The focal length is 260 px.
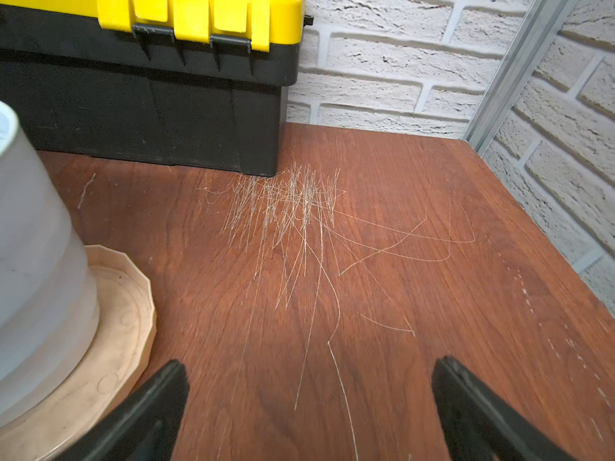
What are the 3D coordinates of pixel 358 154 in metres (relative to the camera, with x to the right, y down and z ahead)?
(0.080, -0.113, 0.406)

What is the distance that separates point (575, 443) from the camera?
0.609 ft

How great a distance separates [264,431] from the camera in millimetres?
169

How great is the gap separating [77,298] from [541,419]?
13.14 inches

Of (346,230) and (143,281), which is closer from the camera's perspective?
(143,281)

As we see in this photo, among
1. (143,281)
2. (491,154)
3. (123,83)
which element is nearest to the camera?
(143,281)

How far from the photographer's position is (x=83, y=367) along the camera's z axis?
0.586ft

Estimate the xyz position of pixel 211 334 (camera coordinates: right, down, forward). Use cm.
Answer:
(-7.5, 7.6, 20.7)

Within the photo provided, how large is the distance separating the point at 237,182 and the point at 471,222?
301mm

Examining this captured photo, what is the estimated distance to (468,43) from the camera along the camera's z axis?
1.324 feet

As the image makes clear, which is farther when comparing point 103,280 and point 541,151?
point 541,151

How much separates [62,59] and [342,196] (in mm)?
311

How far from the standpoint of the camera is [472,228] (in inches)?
12.53

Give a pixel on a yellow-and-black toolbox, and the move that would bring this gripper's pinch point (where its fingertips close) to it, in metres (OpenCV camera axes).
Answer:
(135, 100), offset (-0.186, -0.179, 0.182)

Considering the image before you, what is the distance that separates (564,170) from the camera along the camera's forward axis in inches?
13.89

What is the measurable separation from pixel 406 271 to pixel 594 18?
39.6 cm

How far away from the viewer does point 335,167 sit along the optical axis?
0.376m

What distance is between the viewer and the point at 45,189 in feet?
0.442
